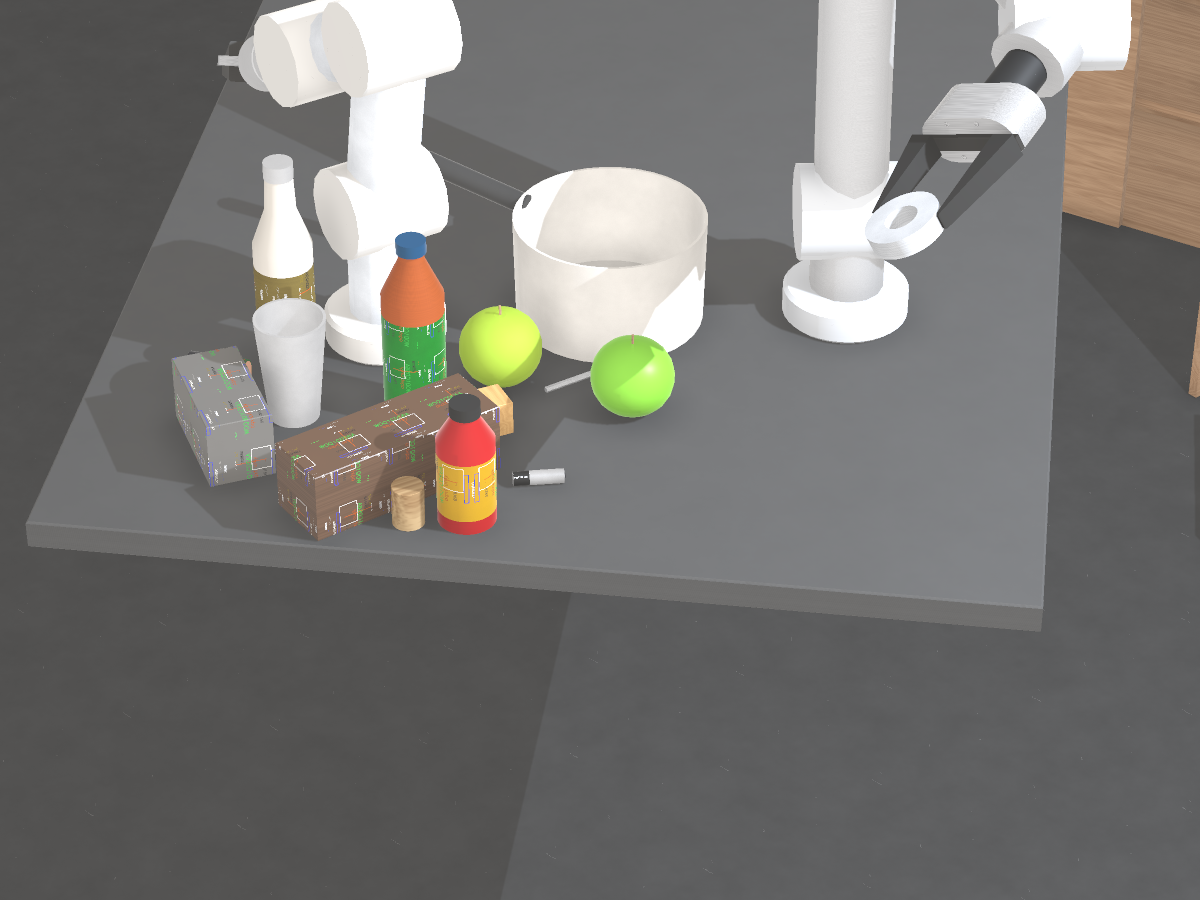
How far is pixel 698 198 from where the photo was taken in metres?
3.574

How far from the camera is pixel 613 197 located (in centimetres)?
364.2

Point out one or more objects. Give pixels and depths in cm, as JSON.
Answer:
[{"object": "bottle", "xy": [466, 469], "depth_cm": 324.8}, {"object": "box", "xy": [368, 457], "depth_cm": 326.8}]

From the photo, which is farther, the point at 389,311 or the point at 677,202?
the point at 677,202

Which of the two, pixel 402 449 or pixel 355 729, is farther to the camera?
pixel 355 729

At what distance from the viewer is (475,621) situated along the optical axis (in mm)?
4479

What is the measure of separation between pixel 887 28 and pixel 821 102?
10.3cm

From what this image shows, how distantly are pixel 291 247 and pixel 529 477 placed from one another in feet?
1.110

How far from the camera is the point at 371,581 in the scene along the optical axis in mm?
4548

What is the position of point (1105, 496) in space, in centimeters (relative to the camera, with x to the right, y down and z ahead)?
(68.5, 6.3, 470.9)

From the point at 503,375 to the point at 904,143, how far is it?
676 millimetres

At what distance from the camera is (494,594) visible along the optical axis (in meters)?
4.526

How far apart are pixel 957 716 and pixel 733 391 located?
97.3cm

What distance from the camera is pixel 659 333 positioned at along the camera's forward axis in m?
3.526

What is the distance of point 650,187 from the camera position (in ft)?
11.892

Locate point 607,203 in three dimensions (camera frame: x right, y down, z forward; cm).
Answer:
(0.8, -25.9, 364.6)

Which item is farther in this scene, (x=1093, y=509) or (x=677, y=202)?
(x=1093, y=509)

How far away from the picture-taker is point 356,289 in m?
3.512
